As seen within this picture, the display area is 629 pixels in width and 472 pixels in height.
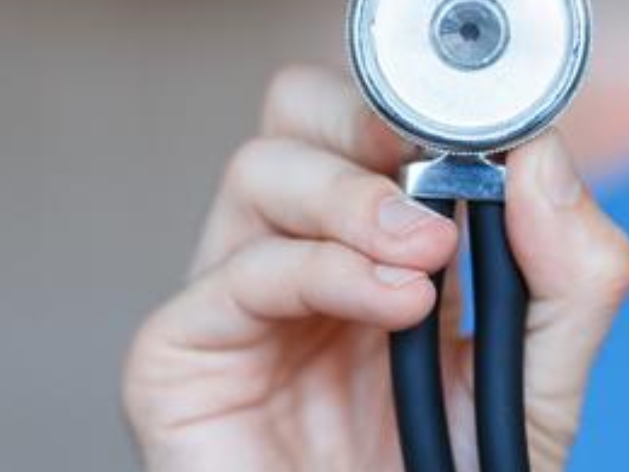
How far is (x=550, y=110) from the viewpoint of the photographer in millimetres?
328

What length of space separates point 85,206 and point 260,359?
1353 millimetres

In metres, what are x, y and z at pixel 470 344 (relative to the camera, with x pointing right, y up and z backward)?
(0.03, -0.02, -0.38)

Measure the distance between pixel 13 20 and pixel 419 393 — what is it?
1474mm

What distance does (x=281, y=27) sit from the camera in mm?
1753

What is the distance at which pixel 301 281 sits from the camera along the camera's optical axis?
38cm

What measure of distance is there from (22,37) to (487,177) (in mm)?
1467

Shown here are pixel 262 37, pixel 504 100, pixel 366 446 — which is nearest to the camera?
pixel 504 100

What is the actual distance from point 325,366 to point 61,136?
1.35 metres

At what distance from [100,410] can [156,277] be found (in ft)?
0.48

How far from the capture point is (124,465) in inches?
69.3

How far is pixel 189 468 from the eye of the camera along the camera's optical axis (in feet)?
1.45

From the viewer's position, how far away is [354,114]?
406mm

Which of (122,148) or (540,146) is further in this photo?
(122,148)

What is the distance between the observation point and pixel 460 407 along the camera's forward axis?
38 cm

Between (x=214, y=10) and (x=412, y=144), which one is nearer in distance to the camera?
(x=412, y=144)

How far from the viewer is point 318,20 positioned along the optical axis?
1.74 metres

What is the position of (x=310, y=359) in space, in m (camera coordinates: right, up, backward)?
(0.00, -0.03, -0.45)

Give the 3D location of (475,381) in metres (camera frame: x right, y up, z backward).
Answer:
(0.03, -0.03, -0.34)

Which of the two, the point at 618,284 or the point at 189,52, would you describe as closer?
the point at 618,284

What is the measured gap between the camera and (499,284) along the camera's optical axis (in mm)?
352

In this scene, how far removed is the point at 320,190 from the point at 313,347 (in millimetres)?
77

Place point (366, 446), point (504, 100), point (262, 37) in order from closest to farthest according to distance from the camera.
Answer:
point (504, 100) → point (366, 446) → point (262, 37)
